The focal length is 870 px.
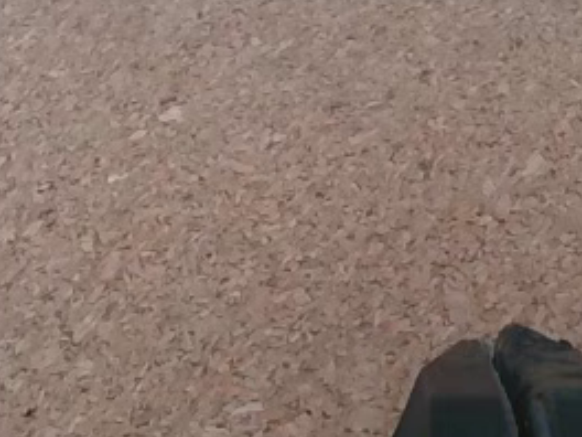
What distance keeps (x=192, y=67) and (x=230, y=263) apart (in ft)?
0.166

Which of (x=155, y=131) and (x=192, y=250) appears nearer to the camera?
(x=192, y=250)

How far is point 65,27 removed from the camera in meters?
0.178

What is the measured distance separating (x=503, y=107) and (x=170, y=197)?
0.056 m

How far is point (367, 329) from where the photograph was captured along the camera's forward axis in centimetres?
11.3

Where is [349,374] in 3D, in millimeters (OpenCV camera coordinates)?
(7, 20, 109)

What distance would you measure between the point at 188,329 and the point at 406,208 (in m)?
0.036

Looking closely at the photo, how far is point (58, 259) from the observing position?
0.131 metres

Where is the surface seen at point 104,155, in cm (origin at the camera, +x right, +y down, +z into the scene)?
(-2.9, -1.0, 14.7)

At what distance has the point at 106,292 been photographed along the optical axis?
12.5 centimetres

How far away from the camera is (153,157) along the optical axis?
145 millimetres

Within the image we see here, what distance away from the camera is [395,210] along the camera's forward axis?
12.9 cm

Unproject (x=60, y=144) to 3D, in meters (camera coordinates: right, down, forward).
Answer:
(-0.037, -0.012, 0.151)

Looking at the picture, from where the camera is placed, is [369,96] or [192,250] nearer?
[192,250]

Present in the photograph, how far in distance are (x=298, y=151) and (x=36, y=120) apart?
4.7 cm

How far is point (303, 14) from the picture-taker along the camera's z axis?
0.171m

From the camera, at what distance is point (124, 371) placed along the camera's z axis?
115 millimetres

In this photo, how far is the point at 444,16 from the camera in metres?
0.165

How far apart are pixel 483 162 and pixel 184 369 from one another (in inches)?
2.19
